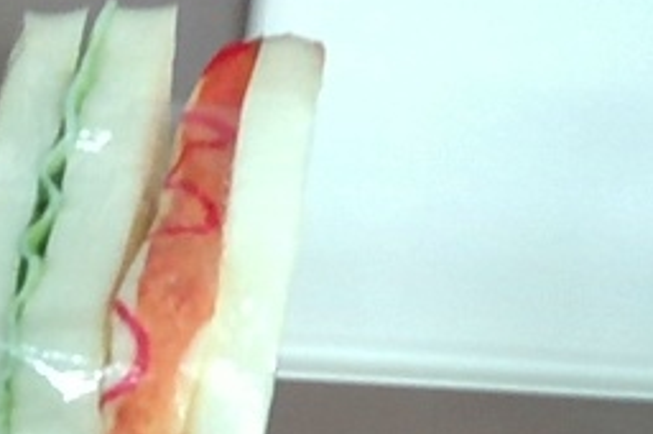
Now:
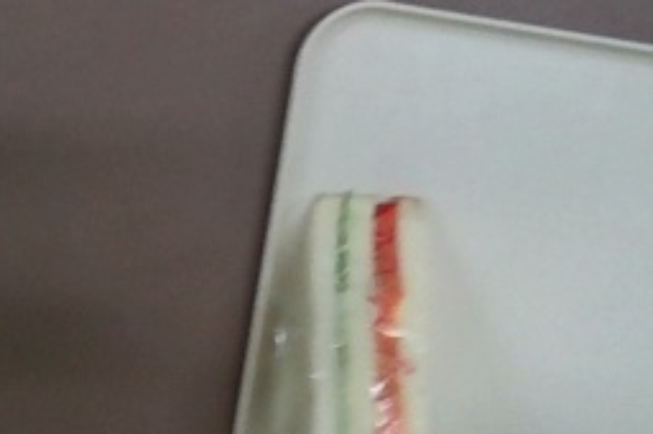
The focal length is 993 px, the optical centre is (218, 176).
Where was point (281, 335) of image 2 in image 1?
hidden
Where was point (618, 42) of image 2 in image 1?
out of view
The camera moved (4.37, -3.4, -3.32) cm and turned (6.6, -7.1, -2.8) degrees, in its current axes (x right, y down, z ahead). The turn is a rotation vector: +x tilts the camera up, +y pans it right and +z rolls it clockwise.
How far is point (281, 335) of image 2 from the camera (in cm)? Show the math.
In image 1: hidden, so can't triangulate
Depth by eye ≈ 46.7 cm
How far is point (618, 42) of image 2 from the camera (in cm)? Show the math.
In image 1: out of view, so can't triangulate
Depth by eye ≈ 44.1 cm
